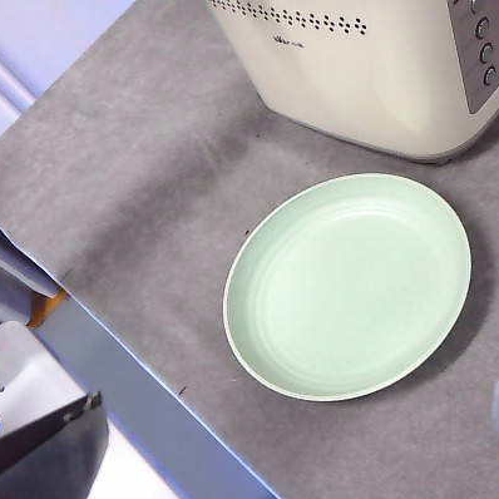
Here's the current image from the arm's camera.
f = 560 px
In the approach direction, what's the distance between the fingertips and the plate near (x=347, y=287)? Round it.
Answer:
Estimated 31 cm.
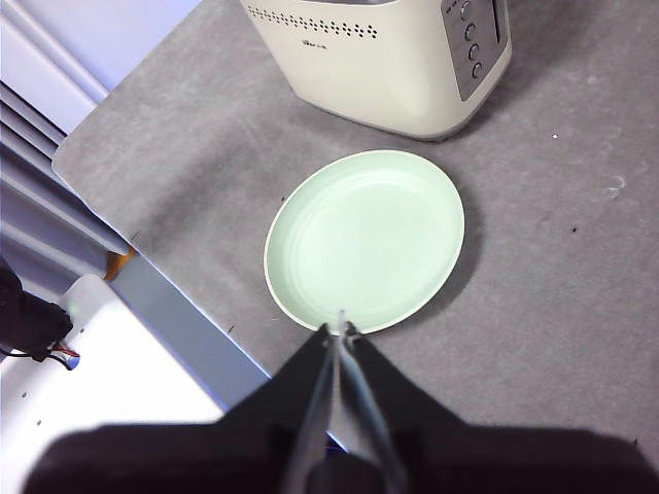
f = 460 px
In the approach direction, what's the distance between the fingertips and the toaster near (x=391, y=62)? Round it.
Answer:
Estimated 31 cm.
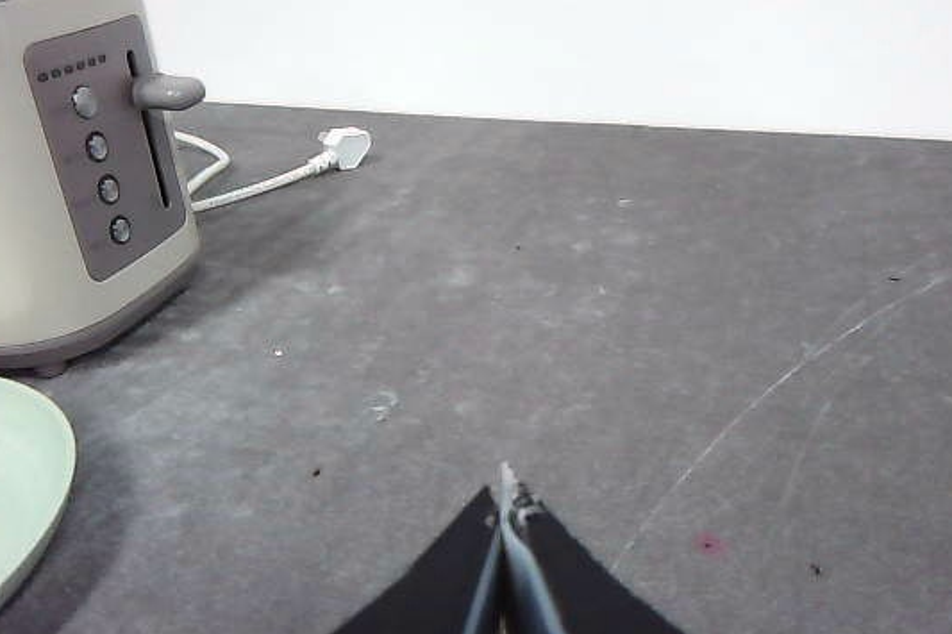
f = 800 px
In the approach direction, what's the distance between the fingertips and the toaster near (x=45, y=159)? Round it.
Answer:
Estimated 24 cm.
